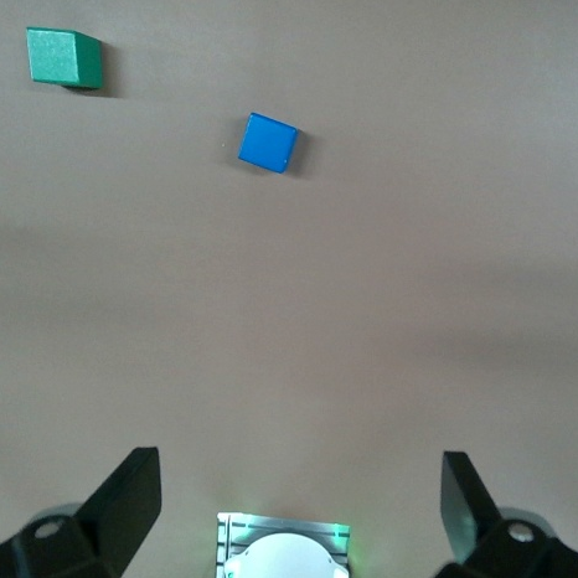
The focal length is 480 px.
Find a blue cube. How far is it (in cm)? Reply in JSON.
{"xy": [267, 144], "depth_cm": 49.8}
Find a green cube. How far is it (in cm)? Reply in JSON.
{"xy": [63, 56], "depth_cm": 47.3}
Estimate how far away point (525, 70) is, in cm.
52.2
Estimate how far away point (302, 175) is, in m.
0.558
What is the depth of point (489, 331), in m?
0.615
